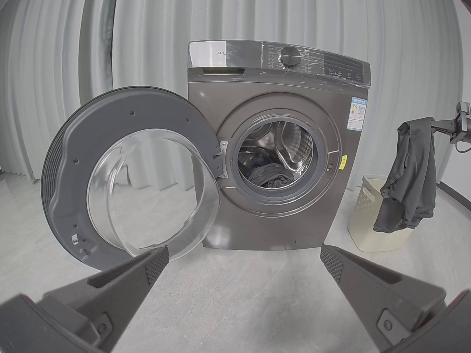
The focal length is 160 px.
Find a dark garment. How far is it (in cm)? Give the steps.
Pixel: (271, 176)
Opposite edges: (250, 175), (293, 175)
Span in the image = 293 - 250 = 43 px
Actual span ≈ 19.5 cm
Depth = focal length × actual span / span in the image = 160 × 19.5 / 43 = 72.6 cm
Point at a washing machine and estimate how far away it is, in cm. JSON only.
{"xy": [265, 131], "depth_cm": 77.5}
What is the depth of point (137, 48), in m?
0.773
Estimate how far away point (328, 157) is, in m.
0.533
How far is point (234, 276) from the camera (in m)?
0.598
